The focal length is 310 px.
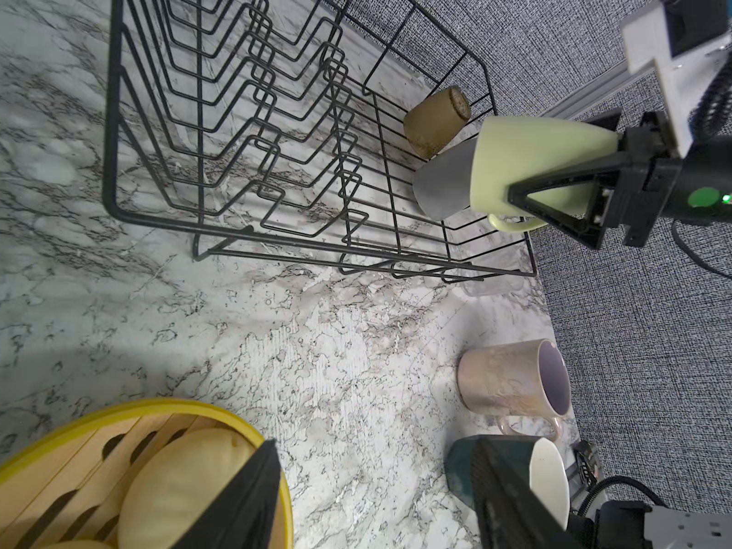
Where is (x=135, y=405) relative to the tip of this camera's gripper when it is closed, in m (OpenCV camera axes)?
(-0.124, 0.012, 0.071)

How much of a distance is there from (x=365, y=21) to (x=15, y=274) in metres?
0.575

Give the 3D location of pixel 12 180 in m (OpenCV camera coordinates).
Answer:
(-0.229, -0.057, 0.206)

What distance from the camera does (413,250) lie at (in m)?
0.445

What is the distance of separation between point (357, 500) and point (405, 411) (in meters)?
0.100

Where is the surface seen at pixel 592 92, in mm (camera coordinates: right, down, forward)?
(532, -398, 717)

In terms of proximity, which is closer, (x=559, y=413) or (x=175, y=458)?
(x=175, y=458)

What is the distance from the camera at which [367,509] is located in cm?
29.2

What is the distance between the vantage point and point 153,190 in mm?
256

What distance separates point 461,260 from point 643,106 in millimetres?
562

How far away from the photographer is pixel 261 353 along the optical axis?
0.273 meters

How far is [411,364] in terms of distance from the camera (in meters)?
0.383

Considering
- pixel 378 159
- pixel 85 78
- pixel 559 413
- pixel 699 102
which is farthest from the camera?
pixel 378 159

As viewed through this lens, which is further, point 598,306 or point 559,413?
point 598,306

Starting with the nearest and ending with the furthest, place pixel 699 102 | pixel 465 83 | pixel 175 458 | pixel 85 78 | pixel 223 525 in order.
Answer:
pixel 223 525
pixel 175 458
pixel 699 102
pixel 85 78
pixel 465 83

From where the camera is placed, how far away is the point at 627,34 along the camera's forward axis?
0.631 ft

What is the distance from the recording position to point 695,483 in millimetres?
541

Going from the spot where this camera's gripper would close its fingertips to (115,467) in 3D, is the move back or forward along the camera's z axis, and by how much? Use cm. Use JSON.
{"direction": "forward", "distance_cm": 8.5}

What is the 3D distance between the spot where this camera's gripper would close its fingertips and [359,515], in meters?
0.252

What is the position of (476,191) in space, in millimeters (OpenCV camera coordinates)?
(100, -69, 276)

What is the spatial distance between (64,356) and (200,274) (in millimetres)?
95

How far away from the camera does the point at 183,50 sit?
30.6 cm

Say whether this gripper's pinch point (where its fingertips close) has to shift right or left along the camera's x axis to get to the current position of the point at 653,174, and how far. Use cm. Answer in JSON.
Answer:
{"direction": "right", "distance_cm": 18.9}

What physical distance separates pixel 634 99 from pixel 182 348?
0.944m

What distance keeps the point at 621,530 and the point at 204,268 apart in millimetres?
553

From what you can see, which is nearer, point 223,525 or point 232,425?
point 223,525

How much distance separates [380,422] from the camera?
0.330m
